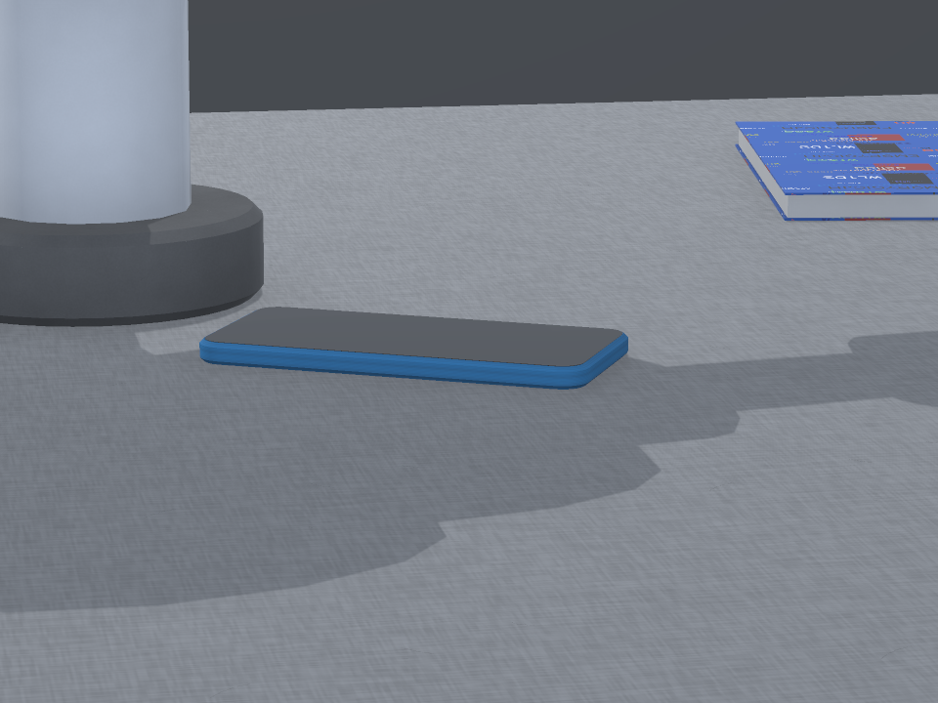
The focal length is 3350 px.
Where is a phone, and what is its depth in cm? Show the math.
Location: (416, 348)
Opposite edges: (210, 333), (616, 361)
Span in the image = sqrt((616 - 210)**2 + (361 - 333)**2) = 407 px
Real span ~ 14.8 cm
Distance = focal length * real span / span in the image = 3350 * 14.8 / 407 = 121.8 cm
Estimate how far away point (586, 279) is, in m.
1.355
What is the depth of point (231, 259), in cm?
128.7
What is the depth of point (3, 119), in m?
1.284
